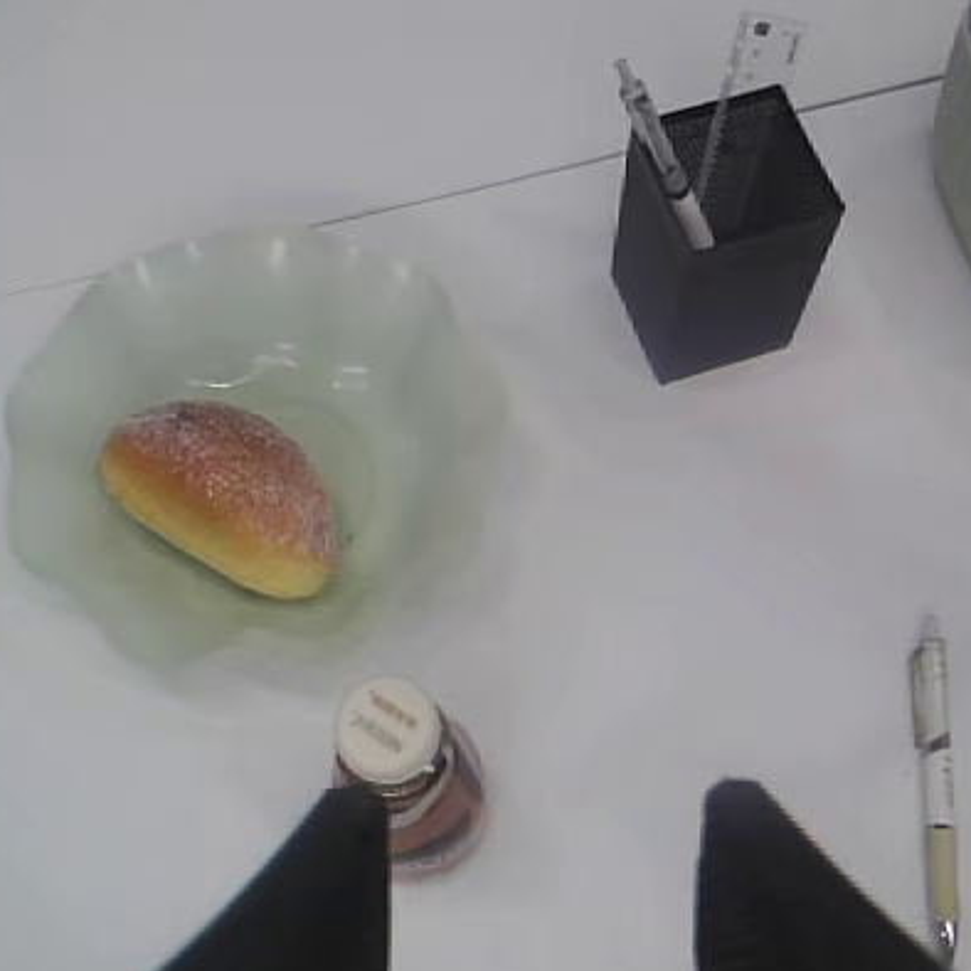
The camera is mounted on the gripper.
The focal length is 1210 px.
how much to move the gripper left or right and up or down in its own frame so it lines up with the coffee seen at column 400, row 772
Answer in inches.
left 1.6 inches and down 4.8 inches

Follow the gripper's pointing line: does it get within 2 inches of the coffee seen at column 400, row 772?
no

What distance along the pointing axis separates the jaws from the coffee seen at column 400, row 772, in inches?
8.6 inches

